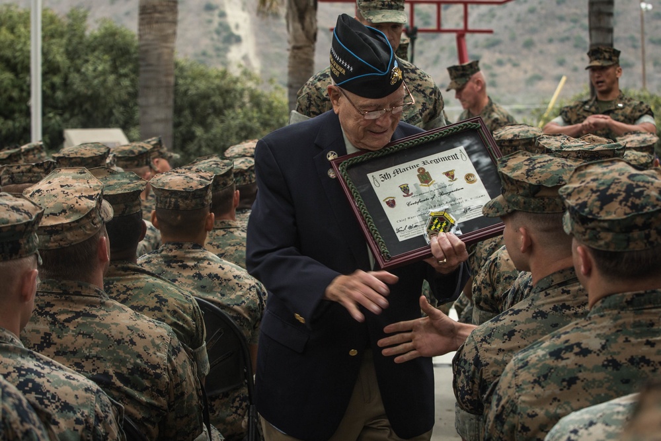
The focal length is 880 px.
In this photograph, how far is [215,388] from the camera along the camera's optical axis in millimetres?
4930

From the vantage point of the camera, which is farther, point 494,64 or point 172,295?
point 494,64

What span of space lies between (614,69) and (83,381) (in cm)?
806

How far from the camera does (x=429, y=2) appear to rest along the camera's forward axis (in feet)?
53.1

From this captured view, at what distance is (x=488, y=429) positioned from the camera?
273 centimetres

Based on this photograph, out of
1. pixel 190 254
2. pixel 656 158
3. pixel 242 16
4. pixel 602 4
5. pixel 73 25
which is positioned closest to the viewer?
pixel 190 254

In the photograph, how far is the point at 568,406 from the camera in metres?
2.56

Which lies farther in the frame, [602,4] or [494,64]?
[494,64]

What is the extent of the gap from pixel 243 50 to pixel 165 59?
59.1m

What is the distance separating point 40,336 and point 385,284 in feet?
4.36

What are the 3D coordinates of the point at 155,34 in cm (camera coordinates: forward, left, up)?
(1506, 299, 319)

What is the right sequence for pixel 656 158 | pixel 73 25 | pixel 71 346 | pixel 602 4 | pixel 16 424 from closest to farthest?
pixel 16 424
pixel 71 346
pixel 656 158
pixel 602 4
pixel 73 25

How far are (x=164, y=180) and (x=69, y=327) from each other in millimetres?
1776

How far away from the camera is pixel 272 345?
11.8 feet

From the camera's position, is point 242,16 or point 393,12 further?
point 242,16

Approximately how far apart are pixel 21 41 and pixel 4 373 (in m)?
20.3

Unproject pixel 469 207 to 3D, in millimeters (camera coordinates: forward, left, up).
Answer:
(3471, -549, 52)

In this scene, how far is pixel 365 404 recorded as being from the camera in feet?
11.5

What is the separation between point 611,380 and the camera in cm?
251

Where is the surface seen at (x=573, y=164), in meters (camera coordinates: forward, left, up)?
(3.32, -0.92, 0.21)

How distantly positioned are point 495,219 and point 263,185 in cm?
93

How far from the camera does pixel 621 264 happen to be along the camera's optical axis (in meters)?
2.51

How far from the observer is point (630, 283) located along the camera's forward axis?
99.1 inches
